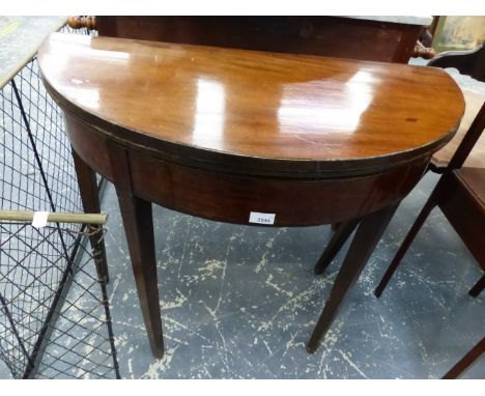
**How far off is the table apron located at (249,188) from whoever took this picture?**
109.7 centimetres

